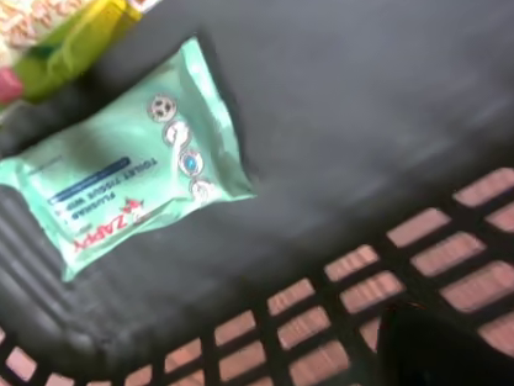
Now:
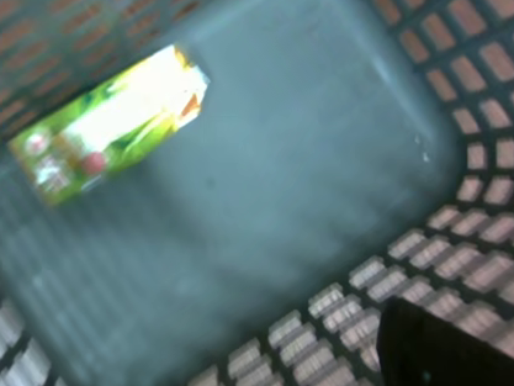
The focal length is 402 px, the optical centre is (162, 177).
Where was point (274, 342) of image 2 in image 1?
[274, 309]
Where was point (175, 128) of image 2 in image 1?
[135, 15]
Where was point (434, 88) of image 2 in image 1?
out of view
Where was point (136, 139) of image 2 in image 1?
[65, 42]
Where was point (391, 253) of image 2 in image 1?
[458, 197]
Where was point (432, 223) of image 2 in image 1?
out of view
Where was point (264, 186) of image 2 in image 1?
[274, 98]
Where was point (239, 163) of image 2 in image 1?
[237, 64]
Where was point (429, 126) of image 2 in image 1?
out of view
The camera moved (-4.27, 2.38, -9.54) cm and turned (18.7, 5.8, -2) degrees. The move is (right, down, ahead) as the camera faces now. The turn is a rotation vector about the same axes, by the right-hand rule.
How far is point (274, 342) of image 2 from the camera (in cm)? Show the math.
Match in image 1: (274, 309)
Lens distortion: small
Corrected for the turn = (274, 309) rotated by (-18.7, -5.8, 2) degrees = (239, 477)
Parallax in y = 477 - 342 = 135 px
Pixels from centre = 477 - 177 = 300 px
Depth = (focal length * move down - pixels from centre * move ahead) / parallax = (402 * 2.38 - 300 * (-9.54)) / 135 = (956.76 - (-2862)) / 135 = 3818.76 / 135 = 28.3 cm
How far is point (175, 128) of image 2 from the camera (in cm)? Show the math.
Match in image 1: (135, 15)
Lens distortion: small
Corrected for the turn = (135, 15) rotated by (-18.7, -5.8, 2) degrees = (100, 152)
Parallax in x = 100 - 175 = -75 px
Pixels from centre = 100 - 162 = -62 px
Depth = (focal length * move right - pixels from centre * move ahead) / parallax = (402 * (-4.27) - (-62) * (-9.54)) / (-75) = (-1716.54 - 591.48) / (-75) = -2308.02 / (-75) = 30.8 cm
